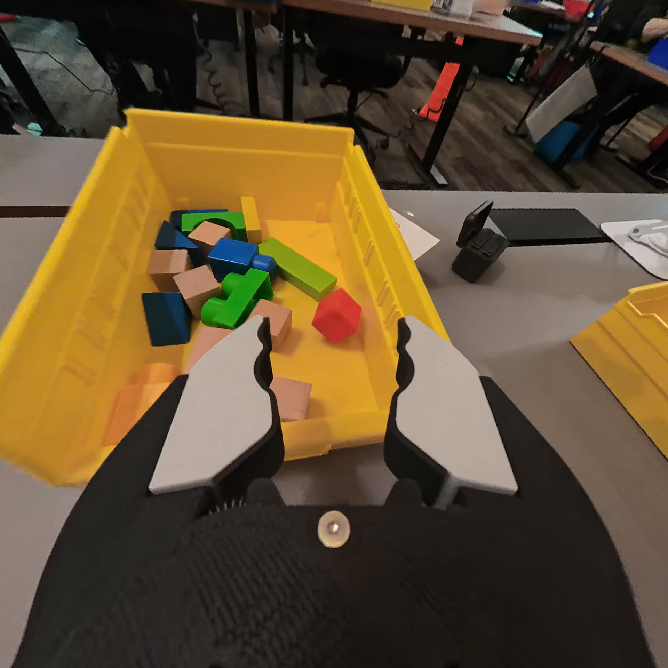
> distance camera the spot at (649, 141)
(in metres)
3.184
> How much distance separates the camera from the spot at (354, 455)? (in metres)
0.215
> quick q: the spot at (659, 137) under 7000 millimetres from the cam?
yes
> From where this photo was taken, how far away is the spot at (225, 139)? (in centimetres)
27.3
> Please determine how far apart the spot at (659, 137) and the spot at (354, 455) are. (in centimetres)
466.0
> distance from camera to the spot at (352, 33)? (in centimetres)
118.2
